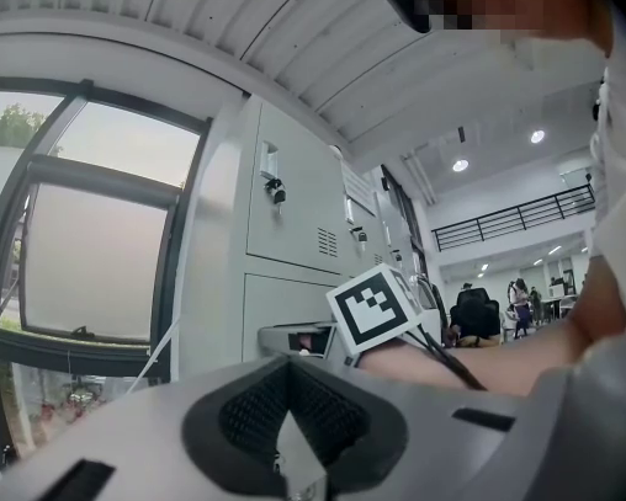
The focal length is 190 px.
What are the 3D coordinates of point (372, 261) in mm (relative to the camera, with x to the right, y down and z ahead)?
(196, 35, 608)

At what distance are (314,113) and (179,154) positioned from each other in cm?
114.2

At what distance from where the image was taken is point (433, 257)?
5.608 metres

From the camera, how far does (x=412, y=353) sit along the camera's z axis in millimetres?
143

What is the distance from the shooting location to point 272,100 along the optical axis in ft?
3.745

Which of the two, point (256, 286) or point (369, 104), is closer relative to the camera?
point (256, 286)

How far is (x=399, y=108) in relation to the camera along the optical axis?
1.416m

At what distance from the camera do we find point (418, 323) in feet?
0.464

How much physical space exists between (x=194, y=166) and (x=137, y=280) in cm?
70.0

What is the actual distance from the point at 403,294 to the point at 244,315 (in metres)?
0.208

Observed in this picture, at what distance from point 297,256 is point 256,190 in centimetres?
14.7

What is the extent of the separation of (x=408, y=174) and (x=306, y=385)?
6.115 metres

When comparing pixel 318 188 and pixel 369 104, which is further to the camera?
pixel 369 104

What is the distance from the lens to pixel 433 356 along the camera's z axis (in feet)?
0.471

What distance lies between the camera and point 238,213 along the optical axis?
0.285 meters

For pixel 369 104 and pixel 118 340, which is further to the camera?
pixel 369 104

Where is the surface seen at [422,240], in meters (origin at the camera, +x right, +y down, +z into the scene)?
(3.475, -0.352, 5.663)

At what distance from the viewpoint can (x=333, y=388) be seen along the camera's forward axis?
0.068 metres

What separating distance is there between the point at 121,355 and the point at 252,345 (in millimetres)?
761

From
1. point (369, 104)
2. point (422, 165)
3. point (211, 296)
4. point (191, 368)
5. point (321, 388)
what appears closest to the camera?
point (321, 388)

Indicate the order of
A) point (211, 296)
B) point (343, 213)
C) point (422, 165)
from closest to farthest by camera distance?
point (211, 296)
point (343, 213)
point (422, 165)

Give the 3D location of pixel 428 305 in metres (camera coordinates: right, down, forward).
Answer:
(1.443, 0.655, 2.110)

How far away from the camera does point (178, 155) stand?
921mm
